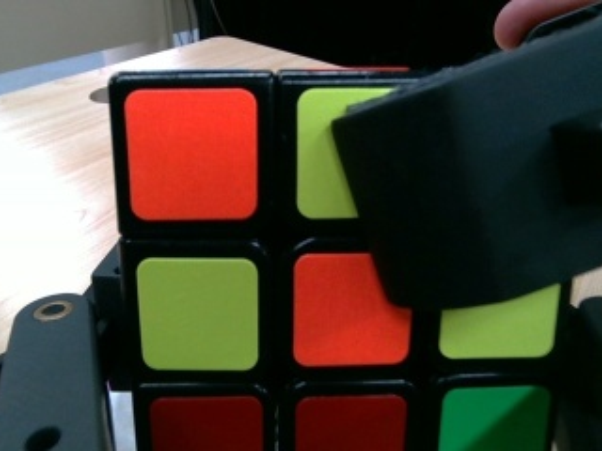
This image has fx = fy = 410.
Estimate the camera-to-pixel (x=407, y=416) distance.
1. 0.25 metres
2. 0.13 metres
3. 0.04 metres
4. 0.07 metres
4. 0.07 metres
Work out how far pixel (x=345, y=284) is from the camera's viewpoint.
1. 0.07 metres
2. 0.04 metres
1. 0.07 metres
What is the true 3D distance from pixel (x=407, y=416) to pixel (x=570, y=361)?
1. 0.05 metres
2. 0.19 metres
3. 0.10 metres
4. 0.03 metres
4. 0.03 metres
